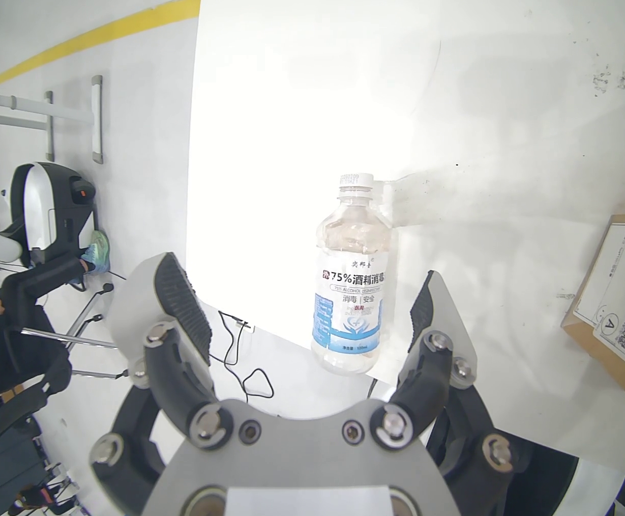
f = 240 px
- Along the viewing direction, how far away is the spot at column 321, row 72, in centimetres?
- I'd estimate 23.8 cm.
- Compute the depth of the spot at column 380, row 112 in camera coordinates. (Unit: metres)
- That's 0.224 m.
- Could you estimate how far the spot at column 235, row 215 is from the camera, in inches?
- Roughly 12.2 in.
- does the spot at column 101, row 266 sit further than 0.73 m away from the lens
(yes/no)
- Yes
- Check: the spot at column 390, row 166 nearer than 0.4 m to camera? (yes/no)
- Yes
